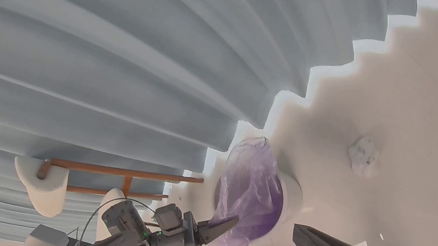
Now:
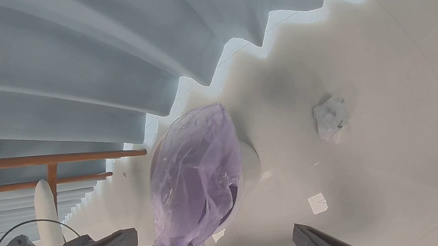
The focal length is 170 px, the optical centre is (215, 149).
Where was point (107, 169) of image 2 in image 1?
[164, 192]
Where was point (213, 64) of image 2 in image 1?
[266, 111]
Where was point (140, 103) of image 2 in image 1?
[203, 138]
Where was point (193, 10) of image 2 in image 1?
[252, 71]
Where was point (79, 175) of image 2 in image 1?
[140, 193]
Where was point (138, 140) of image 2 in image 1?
[197, 170]
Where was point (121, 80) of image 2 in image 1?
[195, 120]
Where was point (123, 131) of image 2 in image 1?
[186, 159]
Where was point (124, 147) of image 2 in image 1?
[184, 173]
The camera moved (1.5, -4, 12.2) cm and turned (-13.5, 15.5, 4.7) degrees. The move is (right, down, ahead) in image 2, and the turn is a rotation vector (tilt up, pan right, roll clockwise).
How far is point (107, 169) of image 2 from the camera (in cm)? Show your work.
In image 1: (164, 192)
Lens distortion: too large to triangulate
Depth by eye ≈ 94.8 cm
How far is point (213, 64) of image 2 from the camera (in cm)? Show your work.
In image 1: (266, 111)
Lens distortion: too large to triangulate
Depth by eye ≈ 51.0 cm
